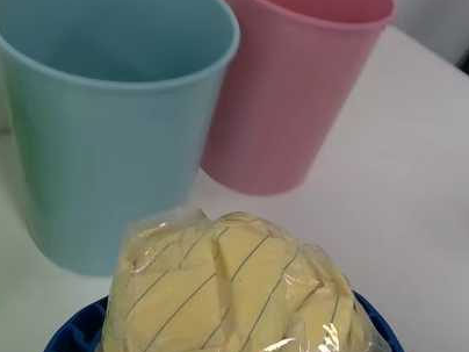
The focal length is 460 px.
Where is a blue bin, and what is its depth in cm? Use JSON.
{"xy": [110, 97], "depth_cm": 25.0}
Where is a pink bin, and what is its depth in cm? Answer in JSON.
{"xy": [304, 30], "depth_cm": 35.6}
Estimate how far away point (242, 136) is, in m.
0.45
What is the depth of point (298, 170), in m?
0.50
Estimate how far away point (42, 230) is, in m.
0.37
